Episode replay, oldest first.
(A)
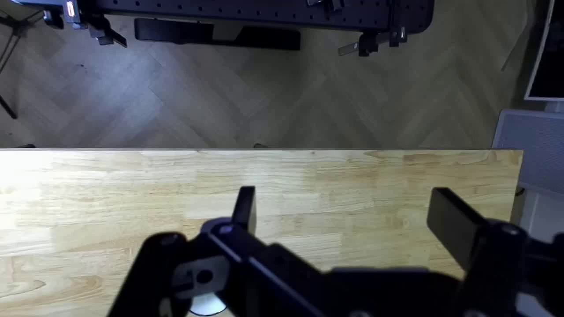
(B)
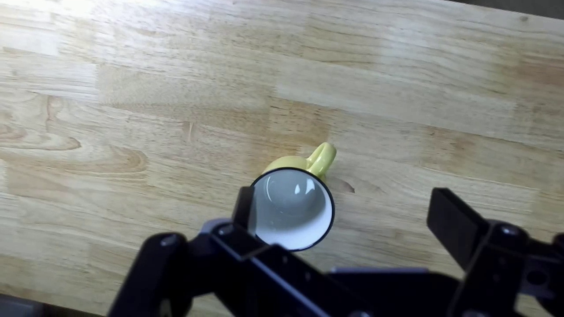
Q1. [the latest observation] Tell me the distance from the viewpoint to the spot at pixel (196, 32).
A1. ~0.39 m

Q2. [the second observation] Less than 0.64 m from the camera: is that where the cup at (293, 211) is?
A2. yes

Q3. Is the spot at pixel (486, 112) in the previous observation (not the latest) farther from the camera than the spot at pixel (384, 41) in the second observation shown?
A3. yes

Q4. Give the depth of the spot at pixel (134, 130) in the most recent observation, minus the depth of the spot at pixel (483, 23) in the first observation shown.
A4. -1.15 m

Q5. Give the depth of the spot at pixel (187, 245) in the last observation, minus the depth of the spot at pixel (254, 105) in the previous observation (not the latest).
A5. -1.25 m

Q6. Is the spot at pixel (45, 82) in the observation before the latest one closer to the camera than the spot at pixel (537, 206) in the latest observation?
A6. no

